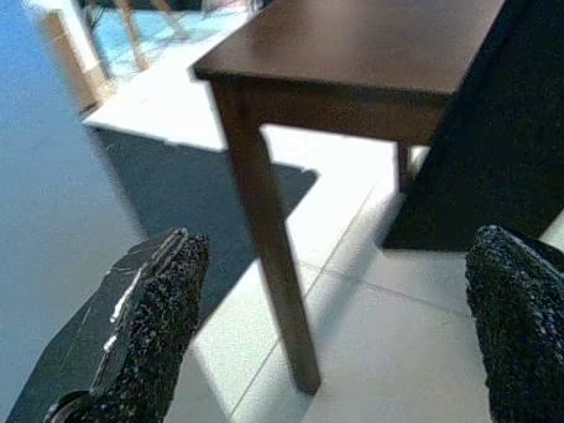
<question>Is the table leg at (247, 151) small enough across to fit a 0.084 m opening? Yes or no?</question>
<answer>Yes</answer>
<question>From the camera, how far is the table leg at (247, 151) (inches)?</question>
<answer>23.1 in</answer>
